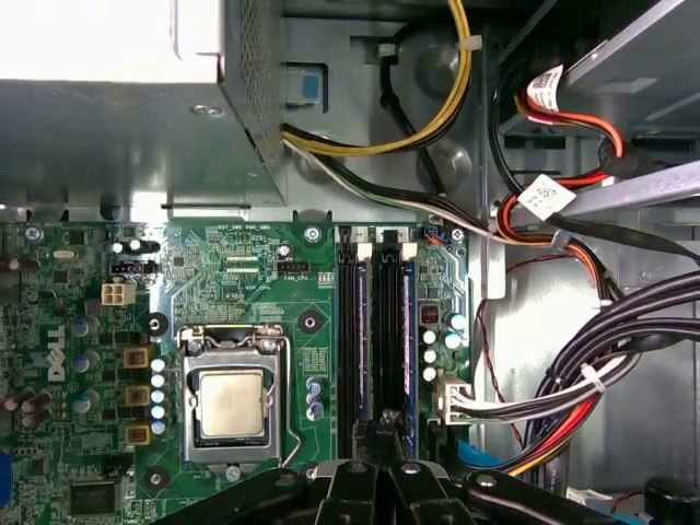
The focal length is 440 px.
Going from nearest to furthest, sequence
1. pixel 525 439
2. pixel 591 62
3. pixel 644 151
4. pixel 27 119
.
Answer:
pixel 27 119 → pixel 591 62 → pixel 525 439 → pixel 644 151

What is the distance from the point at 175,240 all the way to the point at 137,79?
14.8 centimetres

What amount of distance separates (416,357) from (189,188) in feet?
0.391

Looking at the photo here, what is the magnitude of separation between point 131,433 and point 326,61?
20.8cm

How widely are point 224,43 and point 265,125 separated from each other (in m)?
0.061

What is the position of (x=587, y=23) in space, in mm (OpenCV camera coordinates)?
(84, -86, 150)

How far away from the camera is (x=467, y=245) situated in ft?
0.732

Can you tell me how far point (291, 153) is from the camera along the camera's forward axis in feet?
0.735

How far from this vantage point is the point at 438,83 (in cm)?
23.0

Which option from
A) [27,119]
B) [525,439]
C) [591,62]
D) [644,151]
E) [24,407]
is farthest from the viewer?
[644,151]

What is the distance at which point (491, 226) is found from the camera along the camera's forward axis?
20.5cm

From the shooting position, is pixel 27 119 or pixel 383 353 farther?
pixel 383 353

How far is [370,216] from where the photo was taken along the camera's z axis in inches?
8.89

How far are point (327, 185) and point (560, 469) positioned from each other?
0.539 ft

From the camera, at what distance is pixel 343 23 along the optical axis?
0.226 metres

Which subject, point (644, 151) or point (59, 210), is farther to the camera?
point (644, 151)

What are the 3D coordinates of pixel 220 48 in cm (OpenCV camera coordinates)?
(-2.2, -3.7, 7.2)

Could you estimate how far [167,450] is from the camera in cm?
20.9

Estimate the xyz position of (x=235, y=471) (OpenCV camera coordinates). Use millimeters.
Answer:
(-55, 99, 209)

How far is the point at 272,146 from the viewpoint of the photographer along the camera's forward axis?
0.158 metres

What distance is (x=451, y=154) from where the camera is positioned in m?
0.231

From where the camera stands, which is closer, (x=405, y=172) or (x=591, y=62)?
(x=591, y=62)

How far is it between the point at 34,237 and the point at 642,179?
0.246 m
